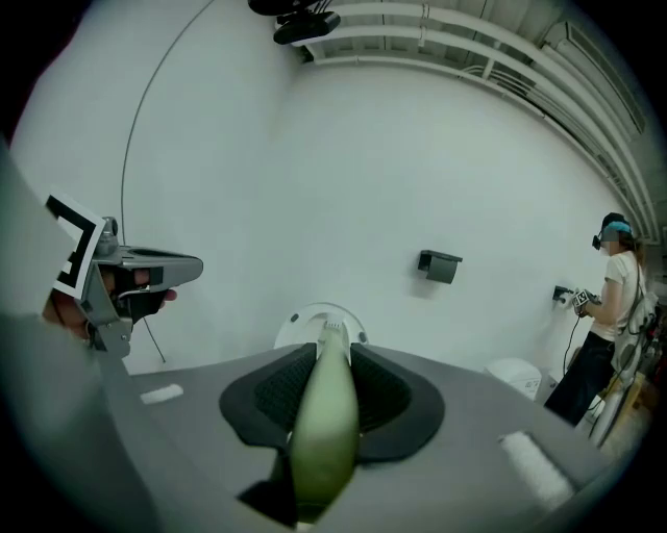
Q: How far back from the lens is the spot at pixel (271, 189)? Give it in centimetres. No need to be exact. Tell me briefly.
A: Close to 89 cm.
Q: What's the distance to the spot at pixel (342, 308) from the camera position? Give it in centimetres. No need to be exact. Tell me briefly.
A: Its depth is about 54 cm.
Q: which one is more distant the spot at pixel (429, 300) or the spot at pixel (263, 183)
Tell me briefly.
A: That would be the spot at pixel (263, 183).
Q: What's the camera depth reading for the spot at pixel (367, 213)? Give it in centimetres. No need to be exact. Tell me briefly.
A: It's about 78 cm away.
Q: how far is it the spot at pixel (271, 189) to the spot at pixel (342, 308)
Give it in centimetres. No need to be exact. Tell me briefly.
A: Around 83 cm, point to point.
